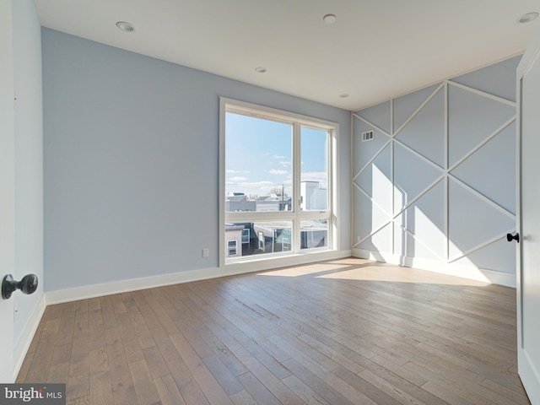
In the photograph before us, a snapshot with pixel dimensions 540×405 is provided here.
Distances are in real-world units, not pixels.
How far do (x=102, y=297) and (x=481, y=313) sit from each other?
4.10 metres

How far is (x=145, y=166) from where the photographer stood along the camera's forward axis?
11.5 feet

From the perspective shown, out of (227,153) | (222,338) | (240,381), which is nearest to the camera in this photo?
(240,381)

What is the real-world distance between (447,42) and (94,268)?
496 centimetres

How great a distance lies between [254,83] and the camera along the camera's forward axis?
4.39 metres

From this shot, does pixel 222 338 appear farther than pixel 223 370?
Yes

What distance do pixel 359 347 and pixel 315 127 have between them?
422 cm

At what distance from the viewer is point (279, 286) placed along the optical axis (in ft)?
11.9

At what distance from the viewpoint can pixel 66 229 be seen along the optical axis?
3.01 meters

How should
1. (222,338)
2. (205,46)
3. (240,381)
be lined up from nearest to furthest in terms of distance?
(240,381) < (222,338) < (205,46)

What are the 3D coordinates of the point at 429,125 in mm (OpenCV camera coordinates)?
(2602, -1256, 4406)

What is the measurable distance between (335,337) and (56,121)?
3585mm

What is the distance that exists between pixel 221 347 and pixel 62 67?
3.37 metres

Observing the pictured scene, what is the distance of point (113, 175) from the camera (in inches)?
130

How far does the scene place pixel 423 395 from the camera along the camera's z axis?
1.58m

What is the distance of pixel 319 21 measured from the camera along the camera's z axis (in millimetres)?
2844

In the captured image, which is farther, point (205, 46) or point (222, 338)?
point (205, 46)

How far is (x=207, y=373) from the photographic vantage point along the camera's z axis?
1779 millimetres

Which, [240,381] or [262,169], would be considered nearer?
[240,381]

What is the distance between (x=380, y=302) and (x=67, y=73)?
4341 millimetres

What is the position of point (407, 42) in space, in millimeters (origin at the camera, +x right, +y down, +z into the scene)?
(1635, -1906, 3229)

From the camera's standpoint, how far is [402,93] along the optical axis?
15.6 feet

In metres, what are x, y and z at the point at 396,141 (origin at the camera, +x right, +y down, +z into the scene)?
(2.29, -1.10, 4.88)
